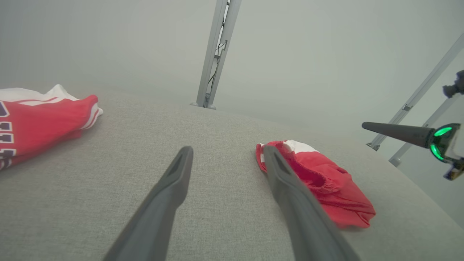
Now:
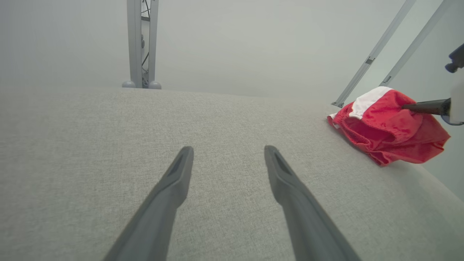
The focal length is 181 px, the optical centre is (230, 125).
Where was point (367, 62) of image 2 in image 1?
[404, 109]
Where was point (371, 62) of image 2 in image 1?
[409, 110]
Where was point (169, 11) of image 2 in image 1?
[232, 56]
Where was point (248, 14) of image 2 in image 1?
[291, 61]
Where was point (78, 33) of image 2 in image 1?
[170, 65]
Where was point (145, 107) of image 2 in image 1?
[216, 119]
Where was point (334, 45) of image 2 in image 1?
[369, 90]
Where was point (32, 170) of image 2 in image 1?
[166, 139]
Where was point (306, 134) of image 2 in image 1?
hidden
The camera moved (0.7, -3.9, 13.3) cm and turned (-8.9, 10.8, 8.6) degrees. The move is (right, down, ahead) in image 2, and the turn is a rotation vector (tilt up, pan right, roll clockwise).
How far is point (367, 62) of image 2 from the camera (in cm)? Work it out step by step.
Match in image 1: (404, 109)
Lens distortion: too large to triangulate
Depth by eye ≈ 84.7 cm
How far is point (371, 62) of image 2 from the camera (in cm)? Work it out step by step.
Match in image 1: (409, 110)
Lens distortion: too large to triangulate
Depth by eye ≈ 85.3 cm
